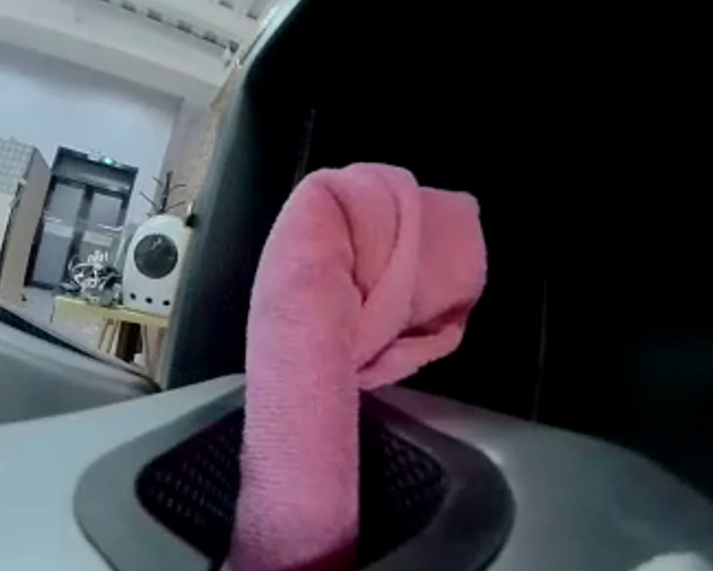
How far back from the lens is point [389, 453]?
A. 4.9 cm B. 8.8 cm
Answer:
B
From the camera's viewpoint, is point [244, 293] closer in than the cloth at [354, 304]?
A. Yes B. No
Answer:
B
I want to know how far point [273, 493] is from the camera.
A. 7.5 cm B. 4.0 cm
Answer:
A
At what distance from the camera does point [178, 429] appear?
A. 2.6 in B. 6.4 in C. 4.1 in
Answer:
A
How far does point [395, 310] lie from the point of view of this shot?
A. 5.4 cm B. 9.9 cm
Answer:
B
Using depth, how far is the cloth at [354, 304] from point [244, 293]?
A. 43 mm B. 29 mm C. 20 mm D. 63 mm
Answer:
D
